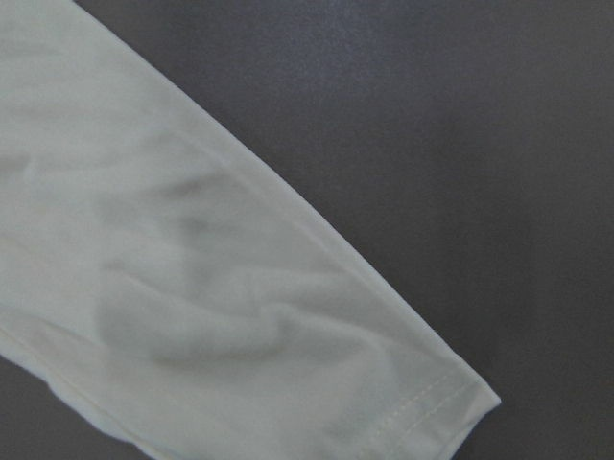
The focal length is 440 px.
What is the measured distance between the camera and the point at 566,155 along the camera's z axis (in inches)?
6.35

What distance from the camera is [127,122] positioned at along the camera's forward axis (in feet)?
0.542

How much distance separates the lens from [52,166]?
0.543ft

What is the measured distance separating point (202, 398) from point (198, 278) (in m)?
0.044

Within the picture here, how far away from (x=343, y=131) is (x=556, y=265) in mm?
92

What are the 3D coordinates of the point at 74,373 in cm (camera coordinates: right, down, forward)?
(-8.7, 5.4, 16.5)

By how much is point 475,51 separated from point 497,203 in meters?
0.056

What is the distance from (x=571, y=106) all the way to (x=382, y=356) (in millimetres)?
114

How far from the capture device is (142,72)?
165 millimetres

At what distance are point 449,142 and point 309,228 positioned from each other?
60 millimetres

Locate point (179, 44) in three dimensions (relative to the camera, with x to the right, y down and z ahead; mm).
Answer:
(-48, -68, 165)

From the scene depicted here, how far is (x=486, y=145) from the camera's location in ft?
0.531

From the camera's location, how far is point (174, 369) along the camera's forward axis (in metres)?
0.164

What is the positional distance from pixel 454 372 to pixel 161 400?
0.108 metres

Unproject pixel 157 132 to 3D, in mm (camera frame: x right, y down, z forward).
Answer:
(-56, -36, 165)

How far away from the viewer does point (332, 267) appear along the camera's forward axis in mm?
162

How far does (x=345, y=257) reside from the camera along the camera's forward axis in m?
0.162

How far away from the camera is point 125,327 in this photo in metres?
0.164
